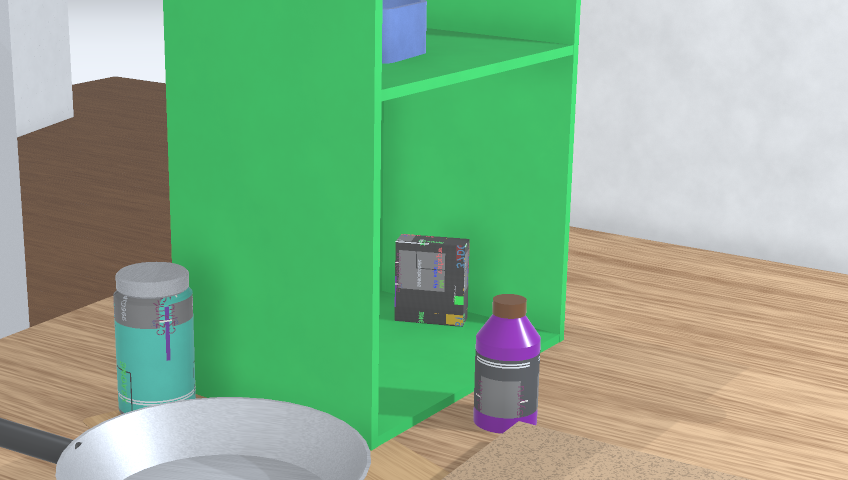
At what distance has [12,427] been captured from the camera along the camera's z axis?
3.610 feet

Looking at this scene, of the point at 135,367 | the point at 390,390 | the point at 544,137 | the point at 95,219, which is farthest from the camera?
the point at 95,219

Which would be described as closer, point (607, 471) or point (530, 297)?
point (607, 471)

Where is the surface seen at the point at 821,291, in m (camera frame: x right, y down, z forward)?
(0.468, 0.061, 1.637)

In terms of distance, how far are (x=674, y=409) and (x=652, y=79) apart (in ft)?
1.984

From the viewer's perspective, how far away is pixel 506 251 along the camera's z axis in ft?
4.815

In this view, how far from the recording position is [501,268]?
1.476m

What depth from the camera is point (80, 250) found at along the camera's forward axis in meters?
4.289

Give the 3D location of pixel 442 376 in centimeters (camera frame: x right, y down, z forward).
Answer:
(1.8, 13.1, 133.5)

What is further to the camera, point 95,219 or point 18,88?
point 18,88

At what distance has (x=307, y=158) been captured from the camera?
1.162 meters

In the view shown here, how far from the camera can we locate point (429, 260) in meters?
1.454

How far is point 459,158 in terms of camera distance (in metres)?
1.475

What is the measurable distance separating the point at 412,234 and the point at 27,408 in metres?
0.467

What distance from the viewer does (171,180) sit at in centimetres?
126.0

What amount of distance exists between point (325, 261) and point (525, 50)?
1.010 feet

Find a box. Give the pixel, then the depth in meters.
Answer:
(431, 279), 1.460 meters

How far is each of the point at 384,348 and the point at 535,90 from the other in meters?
0.302
